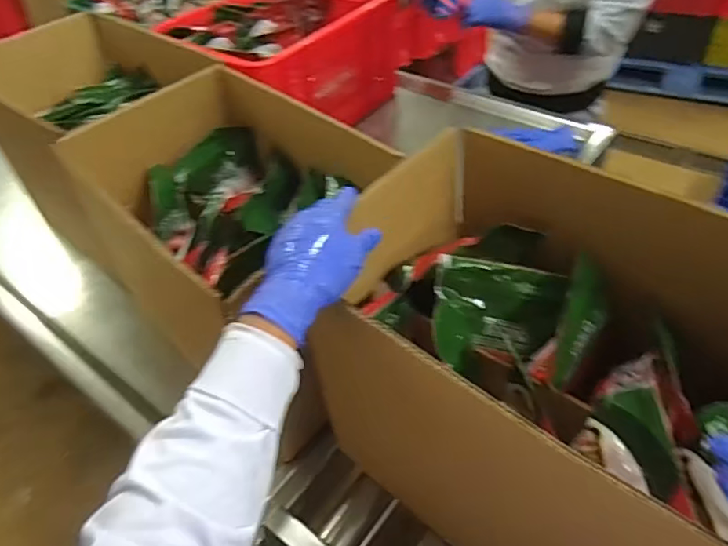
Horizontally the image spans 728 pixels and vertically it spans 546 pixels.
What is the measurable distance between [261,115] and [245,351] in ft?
1.697

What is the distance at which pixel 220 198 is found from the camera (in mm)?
739

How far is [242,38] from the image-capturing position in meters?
1.213

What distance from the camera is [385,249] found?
24.23 inches

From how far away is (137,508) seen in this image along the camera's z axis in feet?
1.086

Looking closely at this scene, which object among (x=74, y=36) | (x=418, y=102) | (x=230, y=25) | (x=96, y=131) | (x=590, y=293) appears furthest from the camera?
(x=418, y=102)

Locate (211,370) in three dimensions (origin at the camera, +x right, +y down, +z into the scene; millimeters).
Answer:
(-108, 69, 382)

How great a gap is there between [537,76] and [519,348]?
108.7cm

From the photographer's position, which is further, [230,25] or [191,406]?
[230,25]

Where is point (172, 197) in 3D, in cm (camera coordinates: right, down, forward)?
(-28.7, -11.3, 81.1)

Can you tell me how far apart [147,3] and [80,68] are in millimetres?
538

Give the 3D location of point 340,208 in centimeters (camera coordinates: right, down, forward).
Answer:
(-2.1, -5.6, 47.5)

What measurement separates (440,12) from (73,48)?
0.806 meters

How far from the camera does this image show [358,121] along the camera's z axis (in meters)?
1.386

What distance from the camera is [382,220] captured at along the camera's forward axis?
23.50 inches

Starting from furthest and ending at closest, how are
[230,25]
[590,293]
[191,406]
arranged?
1. [230,25]
2. [590,293]
3. [191,406]

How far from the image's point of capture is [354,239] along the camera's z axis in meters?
0.453

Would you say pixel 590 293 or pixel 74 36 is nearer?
pixel 590 293

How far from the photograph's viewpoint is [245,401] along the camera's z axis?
14.41 inches

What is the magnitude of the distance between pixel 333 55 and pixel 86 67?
0.507 meters

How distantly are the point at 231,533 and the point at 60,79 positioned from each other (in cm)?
101.4

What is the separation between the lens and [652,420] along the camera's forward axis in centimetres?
44.3

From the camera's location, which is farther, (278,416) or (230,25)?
(230,25)
